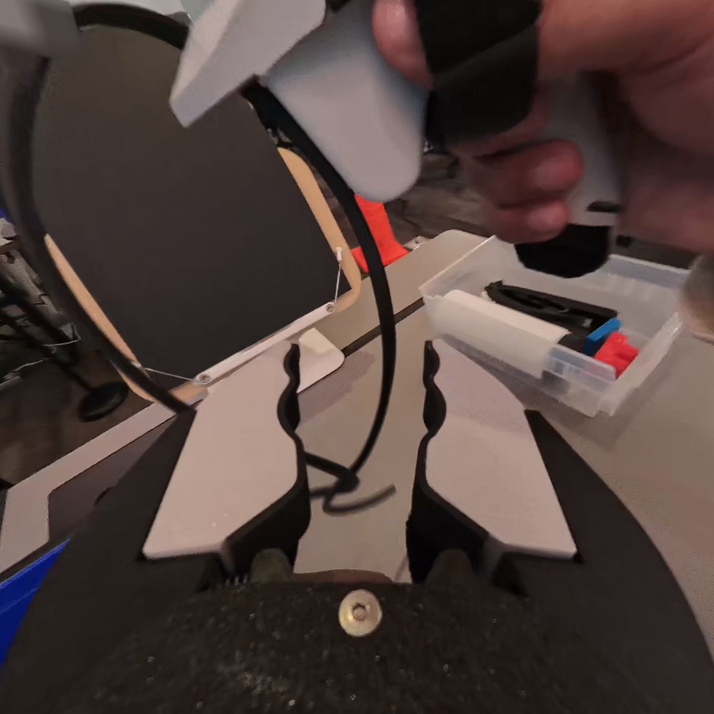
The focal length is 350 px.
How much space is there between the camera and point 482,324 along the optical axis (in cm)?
48.1

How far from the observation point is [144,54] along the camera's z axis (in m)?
0.465

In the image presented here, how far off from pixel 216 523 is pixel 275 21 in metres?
0.107

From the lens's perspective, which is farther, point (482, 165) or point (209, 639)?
point (482, 165)

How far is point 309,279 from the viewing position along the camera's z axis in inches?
19.48

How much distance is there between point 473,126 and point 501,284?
1.886 ft

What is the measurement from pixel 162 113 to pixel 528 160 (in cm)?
51.3

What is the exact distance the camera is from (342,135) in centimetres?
10.0

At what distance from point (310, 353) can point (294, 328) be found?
16.3 cm

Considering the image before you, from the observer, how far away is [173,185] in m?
0.445

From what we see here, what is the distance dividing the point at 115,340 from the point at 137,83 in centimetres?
32.2

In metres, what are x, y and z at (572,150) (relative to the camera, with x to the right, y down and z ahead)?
(0.064, -0.061, 0.104)

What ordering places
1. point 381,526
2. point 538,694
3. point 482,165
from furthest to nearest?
point 381,526 > point 482,165 > point 538,694

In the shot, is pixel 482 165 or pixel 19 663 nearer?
pixel 19 663

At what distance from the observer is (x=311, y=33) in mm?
87

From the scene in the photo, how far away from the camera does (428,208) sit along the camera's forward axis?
2.648 meters

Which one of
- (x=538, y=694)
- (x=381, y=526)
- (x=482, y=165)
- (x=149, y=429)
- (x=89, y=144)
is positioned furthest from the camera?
(x=149, y=429)

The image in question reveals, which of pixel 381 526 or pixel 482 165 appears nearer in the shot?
pixel 482 165

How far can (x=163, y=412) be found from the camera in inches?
24.23

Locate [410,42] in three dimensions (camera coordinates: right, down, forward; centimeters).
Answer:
(1.2, -6.8, 7.9)

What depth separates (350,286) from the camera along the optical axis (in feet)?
1.701

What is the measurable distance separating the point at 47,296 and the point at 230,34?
2.919 metres

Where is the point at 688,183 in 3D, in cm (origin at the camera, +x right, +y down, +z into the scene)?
(10.0, -5.2, 10.5)
